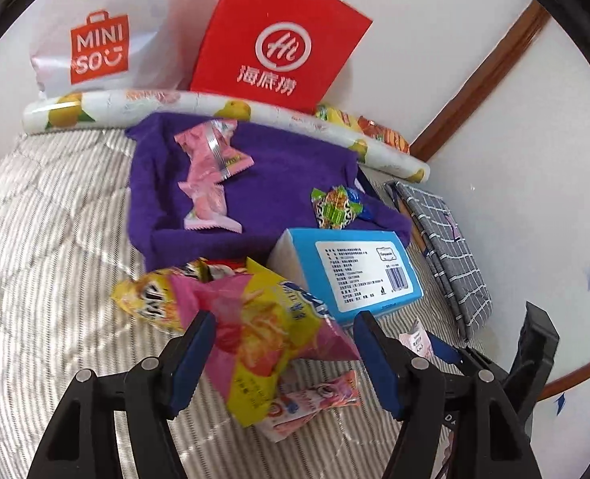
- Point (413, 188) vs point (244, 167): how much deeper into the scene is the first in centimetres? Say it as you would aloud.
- Twenty-two centimetres.
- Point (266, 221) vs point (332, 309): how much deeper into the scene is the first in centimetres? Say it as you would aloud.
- Nine centimetres.
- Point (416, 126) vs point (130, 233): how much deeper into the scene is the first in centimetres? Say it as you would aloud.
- Fifty centimetres.
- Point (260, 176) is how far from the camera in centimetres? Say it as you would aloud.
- Thirty-two centimetres.
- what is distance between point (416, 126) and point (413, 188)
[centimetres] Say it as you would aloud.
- Thirty-two centimetres.
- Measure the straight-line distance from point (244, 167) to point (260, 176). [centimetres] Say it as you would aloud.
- Five centimetres.
